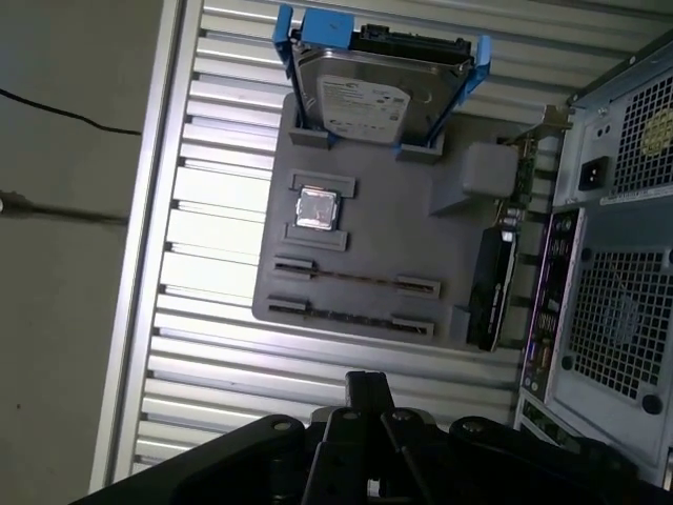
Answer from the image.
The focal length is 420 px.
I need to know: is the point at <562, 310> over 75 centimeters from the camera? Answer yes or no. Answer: no
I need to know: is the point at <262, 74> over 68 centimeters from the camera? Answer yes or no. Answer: no
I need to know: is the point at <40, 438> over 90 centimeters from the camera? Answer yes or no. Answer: yes
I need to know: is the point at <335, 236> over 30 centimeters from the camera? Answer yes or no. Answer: yes
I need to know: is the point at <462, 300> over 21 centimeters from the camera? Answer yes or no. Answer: yes
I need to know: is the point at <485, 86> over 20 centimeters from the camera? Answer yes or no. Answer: yes
